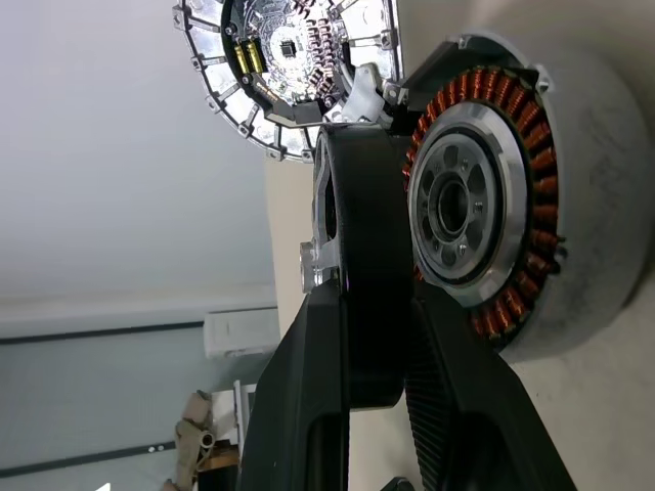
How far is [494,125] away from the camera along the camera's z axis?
0.103 meters

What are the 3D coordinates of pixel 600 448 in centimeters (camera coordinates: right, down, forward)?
(7.4, 5.4, 10.7)

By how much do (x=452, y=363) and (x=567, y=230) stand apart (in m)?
0.038

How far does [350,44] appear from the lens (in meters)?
0.143

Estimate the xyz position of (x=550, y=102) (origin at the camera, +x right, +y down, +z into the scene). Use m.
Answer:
(0.045, -0.028, 0.080)

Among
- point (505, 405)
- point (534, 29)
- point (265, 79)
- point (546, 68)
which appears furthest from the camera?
point (265, 79)

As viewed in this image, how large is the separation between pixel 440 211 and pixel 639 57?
0.197ft

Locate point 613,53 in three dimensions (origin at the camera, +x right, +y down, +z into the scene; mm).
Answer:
(70, -47, 98)

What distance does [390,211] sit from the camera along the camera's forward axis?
8.4 centimetres

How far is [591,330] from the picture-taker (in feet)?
0.327

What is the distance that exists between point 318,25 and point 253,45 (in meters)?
0.029

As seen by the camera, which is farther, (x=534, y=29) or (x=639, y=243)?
(x=534, y=29)

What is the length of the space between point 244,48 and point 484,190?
0.360 feet

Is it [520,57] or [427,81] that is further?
[427,81]

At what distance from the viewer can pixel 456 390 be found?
2.42 inches

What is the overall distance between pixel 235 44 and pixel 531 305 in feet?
0.464

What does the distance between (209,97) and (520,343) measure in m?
0.149

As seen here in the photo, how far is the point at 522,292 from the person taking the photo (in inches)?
3.72

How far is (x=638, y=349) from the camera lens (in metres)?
0.096

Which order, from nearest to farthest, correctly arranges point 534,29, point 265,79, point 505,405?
1. point 505,405
2. point 534,29
3. point 265,79

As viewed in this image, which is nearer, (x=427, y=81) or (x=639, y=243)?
(x=639, y=243)

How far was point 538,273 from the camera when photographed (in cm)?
8.9

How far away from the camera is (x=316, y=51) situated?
15.1cm
